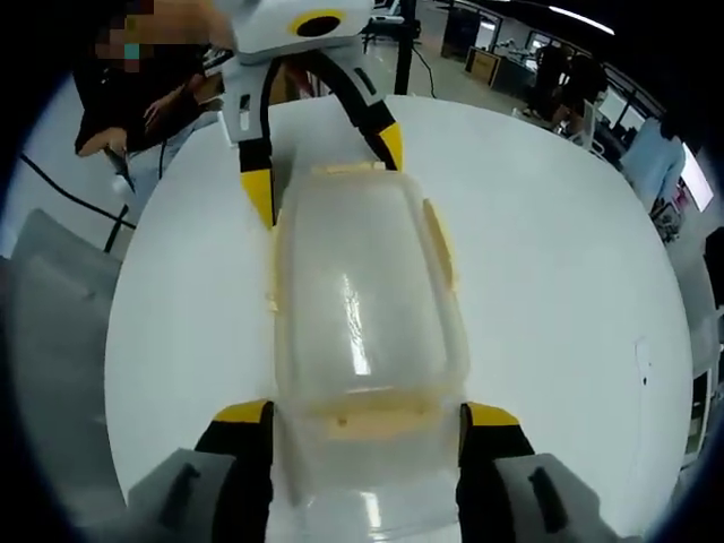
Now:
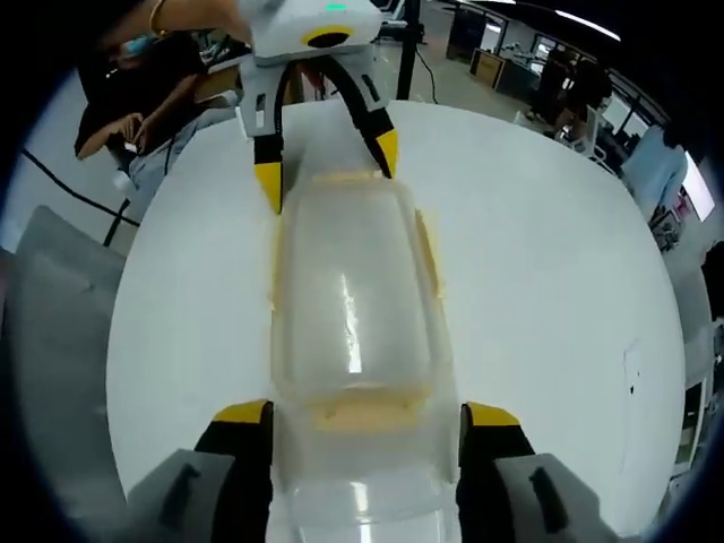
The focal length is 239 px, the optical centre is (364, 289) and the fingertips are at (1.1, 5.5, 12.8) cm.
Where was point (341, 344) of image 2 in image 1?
[346, 345]
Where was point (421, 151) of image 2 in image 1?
[424, 144]
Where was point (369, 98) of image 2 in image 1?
[365, 92]
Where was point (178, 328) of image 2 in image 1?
[172, 328]
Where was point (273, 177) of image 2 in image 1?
[261, 185]
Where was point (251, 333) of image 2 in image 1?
[249, 332]
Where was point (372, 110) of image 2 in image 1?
[370, 104]
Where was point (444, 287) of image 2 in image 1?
[457, 281]
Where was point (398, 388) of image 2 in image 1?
[410, 392]
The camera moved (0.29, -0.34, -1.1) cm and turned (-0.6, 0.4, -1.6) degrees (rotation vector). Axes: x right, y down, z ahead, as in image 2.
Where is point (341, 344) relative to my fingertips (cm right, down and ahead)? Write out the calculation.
Same point in image 1: (346, 345)
Lens distortion: small
Corrected for the turn = (346, 345) rotated by (0.6, -0.4, 1.6) degrees = (343, 342)
Parallax in x = 343 - 341 = 2 px, too small to triangulate
Depth ≈ 14.6 cm
Right of the camera = (x - centre x) * depth / focal length = (341 - 364) * 14.6 / 239 = -1.4 cm
Down from the camera = (y - centre y) * depth / focal length = (344 - 289) * 14.6 / 239 = 3.4 cm
From the fingertips = (right, down, depth) - fingertips = (-1.4, 3.4, 14.6) - (1.1, 5.5, 12.8) = (-2.5, -2.1, 1.8) cm
Between the fingers? no
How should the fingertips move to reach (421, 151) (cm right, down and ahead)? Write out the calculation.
Same point in image 1: (424, 144)
Lens distortion: too large to triangulate
Depth ≈ 23.4 cm
Right of the camera ≈ 6.5 cm
Down from the camera ≈ -15.9 cm
From the fingertips = (right, down, depth) - fingertips = (6.5, -15.9, 23.4) - (1.1, 5.5, 12.8) = (5.4, -21.4, 10.6) cm
Between the fingers? no
